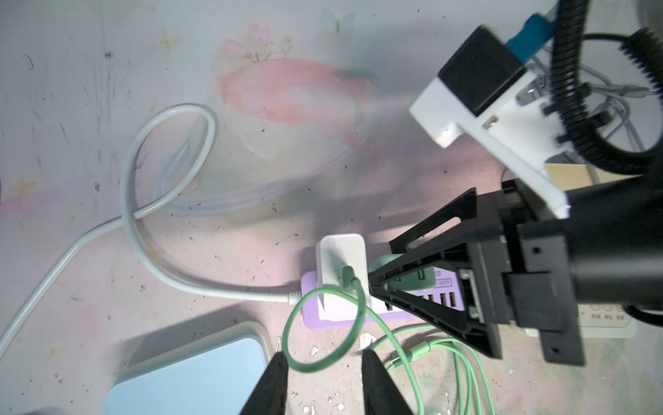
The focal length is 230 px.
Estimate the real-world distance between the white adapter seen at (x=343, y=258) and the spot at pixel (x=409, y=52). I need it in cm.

About 26.3 centimeters.

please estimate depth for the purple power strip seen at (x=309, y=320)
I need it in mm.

209 millimeters or so.

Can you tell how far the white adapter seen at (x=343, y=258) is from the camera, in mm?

Close to 171 millimeters.

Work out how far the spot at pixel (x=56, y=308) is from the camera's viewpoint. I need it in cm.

That's 21.0 centimeters.

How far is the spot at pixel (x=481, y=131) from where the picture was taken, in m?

Looks like 0.123 meters.

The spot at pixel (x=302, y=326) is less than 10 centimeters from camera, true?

nope

